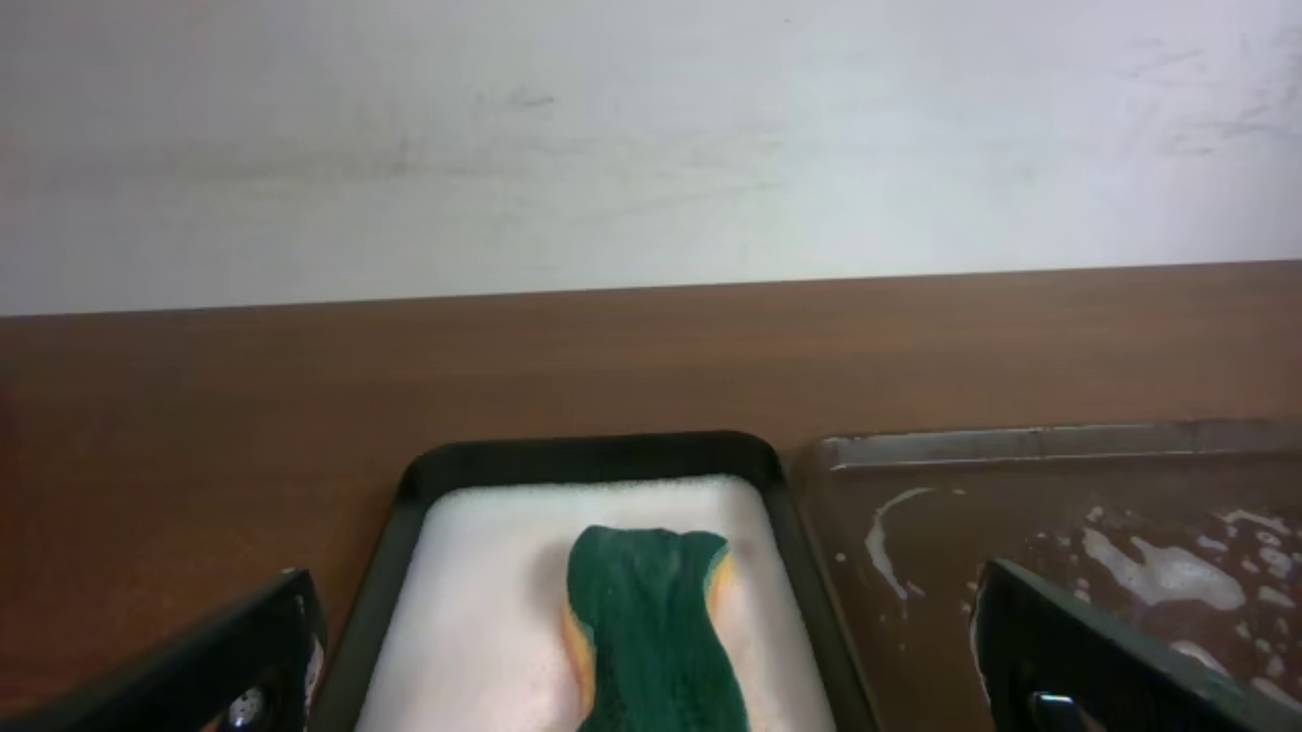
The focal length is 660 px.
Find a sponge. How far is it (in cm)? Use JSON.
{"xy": [647, 576], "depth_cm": 27.4}
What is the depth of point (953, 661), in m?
0.28
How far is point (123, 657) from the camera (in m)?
0.28
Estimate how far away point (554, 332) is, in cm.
54.8
